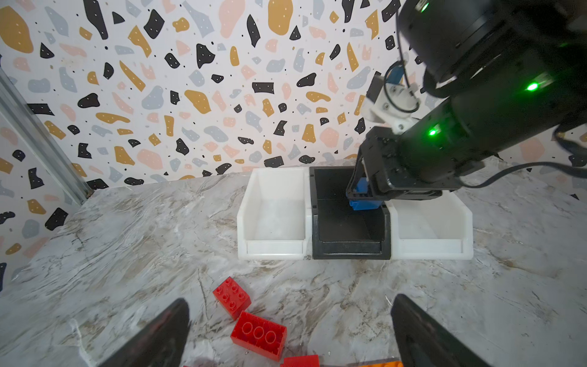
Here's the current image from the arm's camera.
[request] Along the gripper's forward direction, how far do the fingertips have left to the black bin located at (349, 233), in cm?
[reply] 25.5 cm in the pointing direction.
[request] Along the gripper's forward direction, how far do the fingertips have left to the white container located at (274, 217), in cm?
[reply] 30.9 cm in the pointing direction.
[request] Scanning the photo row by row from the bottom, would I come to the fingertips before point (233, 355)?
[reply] No.
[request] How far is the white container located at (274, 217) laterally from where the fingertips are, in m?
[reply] Looks like 0.028 m to the left.
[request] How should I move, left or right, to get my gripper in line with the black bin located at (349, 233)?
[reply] The black bin located at (349, 233)? right.
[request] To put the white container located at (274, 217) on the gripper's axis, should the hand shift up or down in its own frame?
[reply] Shift down.
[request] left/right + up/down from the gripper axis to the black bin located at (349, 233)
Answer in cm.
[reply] Move 11.9 cm to the right and 15.2 cm down.
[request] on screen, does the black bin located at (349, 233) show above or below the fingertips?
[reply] The black bin located at (349, 233) appears above the fingertips in the image.
